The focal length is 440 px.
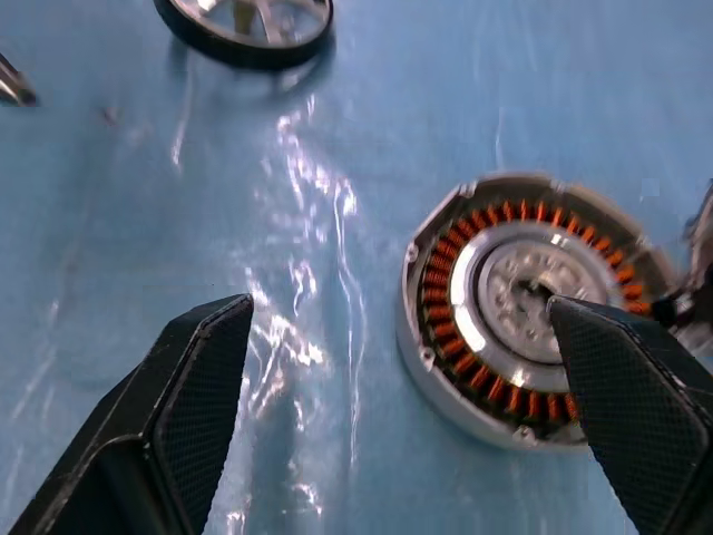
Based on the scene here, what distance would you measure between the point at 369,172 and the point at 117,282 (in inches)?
4.30

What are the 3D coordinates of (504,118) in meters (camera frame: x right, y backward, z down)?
(0.074, -0.213, -0.073)

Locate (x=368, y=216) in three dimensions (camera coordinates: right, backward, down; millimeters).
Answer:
(7, -183, -22)

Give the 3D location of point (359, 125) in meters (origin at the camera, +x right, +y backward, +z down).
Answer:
(0.004, -0.204, -0.067)

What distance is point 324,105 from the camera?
0.681ft

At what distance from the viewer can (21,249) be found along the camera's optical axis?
16.2 centimetres

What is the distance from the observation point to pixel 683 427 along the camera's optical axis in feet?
0.200

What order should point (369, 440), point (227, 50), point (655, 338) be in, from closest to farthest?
point (655, 338)
point (369, 440)
point (227, 50)

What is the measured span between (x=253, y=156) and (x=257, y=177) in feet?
0.038

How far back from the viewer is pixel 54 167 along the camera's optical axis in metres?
0.178

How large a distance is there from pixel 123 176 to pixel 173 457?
0.496ft

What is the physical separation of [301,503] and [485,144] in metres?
0.167

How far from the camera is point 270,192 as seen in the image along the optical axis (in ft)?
0.603

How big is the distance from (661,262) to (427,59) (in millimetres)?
147

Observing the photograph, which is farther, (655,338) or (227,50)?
(227,50)

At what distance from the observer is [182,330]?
78 mm

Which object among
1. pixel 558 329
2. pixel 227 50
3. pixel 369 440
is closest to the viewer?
pixel 558 329

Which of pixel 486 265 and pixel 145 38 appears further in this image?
pixel 145 38

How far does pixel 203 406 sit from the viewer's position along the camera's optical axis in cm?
7.1

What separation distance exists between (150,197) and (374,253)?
9.2cm

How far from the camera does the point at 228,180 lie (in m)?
0.184

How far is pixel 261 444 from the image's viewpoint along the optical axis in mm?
141

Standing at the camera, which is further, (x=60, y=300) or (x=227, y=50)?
(x=227, y=50)
